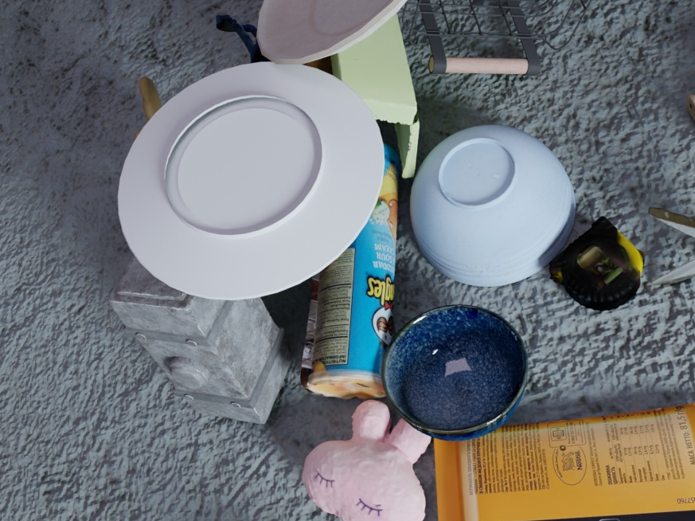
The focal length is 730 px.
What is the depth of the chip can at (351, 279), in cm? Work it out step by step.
Edge pixels: (385, 145), (351, 398)
True size parallel to the image plane ~ 22.8 cm
Size in the image = sqrt((385 - 351)**2 + (398 - 145)**2) = 255 px
Distance from the camera = focal length * true size / size in the image = 730 * 22.8 / 255 = 65.3 cm
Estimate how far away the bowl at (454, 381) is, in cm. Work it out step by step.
Edge pixels: (381, 372), (528, 372)
True size parallel to the image plane ~ 11.8 cm
Size in the image = 528 - 381 = 147 px
Distance from the camera = focal length * true size / size in the image = 730 * 11.8 / 147 = 58.6 cm
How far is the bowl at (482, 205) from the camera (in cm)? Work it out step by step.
Edge pixels: (409, 205), (575, 205)
True size parallel to the image plane ~ 14.4 cm
Size in the image = 575 - 409 = 166 px
Distance from the camera = focal length * true size / size in the image = 730 * 14.4 / 166 = 63.3 cm
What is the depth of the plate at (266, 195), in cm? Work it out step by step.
Edge pixels: (118, 182), (382, 180)
True size parallel to the image plane ~ 19.8 cm
Size in the image = sqrt((382 - 118)**2 + (182 - 180)**2) = 264 px
Distance from the camera = focal length * true size / size in the image = 730 * 19.8 / 264 = 54.8 cm
